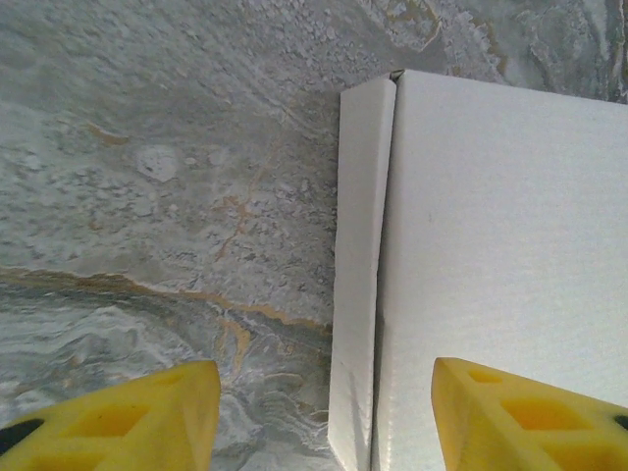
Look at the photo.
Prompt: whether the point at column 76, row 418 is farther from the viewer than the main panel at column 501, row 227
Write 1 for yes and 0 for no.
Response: 0

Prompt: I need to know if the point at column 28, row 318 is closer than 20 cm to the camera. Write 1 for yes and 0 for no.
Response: 1

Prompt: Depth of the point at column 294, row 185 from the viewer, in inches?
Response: 4.9

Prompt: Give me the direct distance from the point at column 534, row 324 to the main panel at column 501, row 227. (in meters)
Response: 0.040

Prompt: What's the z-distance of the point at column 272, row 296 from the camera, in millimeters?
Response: 132

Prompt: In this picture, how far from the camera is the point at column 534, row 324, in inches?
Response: 5.3

